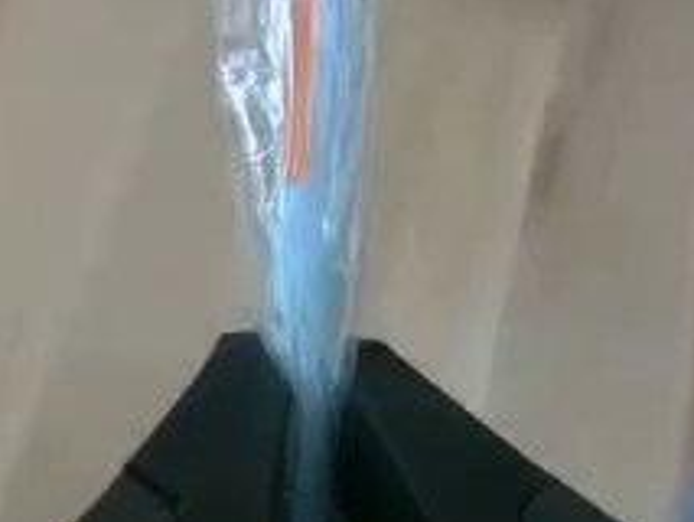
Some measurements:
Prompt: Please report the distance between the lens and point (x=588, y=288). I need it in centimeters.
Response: 25.2

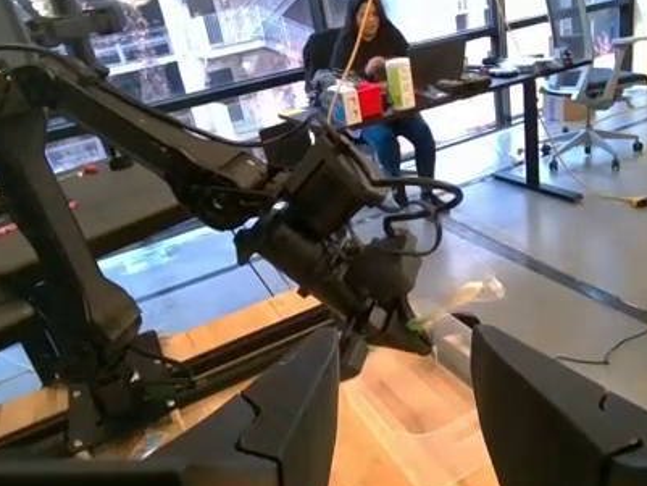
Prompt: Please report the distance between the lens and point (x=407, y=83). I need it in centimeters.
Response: 237.7

